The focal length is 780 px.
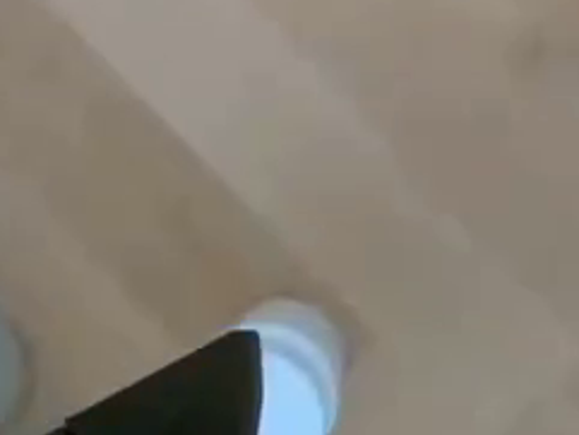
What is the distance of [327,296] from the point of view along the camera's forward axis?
257mm

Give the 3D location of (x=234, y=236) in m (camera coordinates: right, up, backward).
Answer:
(-0.017, -0.006, -0.260)

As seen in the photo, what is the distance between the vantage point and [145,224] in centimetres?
26.3

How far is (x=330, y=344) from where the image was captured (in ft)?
0.785

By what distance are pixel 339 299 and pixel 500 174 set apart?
6.7cm

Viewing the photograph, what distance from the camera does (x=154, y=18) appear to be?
259mm

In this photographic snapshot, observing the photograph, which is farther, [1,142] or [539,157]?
[1,142]

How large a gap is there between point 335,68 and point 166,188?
6.7cm

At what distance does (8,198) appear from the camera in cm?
26.9

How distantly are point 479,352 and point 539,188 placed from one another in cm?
5.8

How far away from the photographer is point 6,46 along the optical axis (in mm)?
266

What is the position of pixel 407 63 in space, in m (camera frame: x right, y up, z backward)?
(0.039, 0.050, -0.250)

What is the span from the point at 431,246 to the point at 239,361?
0.540 feet

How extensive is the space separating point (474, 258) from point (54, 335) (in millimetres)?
141

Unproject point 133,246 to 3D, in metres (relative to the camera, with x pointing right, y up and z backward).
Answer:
(-0.050, -0.010, -0.264)

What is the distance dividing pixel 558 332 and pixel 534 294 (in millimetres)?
15

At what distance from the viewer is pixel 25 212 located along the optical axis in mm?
268

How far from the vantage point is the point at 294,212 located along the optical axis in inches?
10.12

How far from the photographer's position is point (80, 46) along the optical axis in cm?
26.3
